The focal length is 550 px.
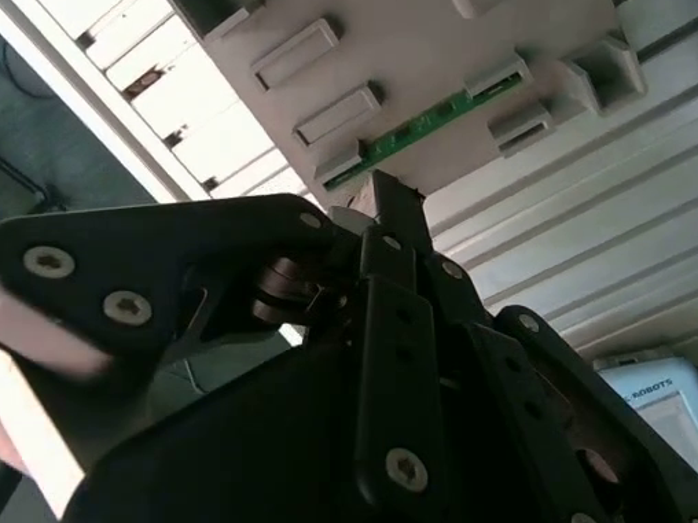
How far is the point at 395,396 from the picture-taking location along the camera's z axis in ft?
0.256

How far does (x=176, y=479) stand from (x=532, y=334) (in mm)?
85

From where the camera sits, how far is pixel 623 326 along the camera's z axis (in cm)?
43.8

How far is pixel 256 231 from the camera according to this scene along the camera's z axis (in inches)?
4.15

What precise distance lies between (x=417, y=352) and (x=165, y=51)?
0.313 m

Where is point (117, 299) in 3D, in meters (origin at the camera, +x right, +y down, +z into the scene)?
(-0.033, 0.005, 0.077)

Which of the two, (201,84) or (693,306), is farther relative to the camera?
(693,306)

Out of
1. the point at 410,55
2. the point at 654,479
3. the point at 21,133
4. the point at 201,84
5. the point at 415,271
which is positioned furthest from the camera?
the point at 21,133

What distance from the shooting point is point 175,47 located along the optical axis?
334 millimetres

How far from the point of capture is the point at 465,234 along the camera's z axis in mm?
399

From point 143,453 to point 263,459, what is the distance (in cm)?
1.4

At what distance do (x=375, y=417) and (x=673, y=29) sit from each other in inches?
13.63

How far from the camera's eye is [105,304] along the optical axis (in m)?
0.075

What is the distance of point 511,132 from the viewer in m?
0.325

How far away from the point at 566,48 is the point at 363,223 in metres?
0.250

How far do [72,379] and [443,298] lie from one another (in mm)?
74

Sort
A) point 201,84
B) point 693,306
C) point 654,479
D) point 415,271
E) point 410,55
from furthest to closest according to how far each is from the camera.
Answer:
point 693,306, point 201,84, point 410,55, point 415,271, point 654,479

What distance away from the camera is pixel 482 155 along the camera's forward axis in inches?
14.08

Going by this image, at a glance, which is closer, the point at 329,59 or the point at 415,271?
the point at 415,271

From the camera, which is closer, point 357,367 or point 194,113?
point 357,367

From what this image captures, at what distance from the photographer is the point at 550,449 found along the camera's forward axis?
80mm

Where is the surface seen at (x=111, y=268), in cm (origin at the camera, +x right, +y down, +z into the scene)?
(-3.5, 0.1, 8.1)

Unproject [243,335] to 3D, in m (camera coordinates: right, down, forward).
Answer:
(-0.021, 0.015, 0.112)
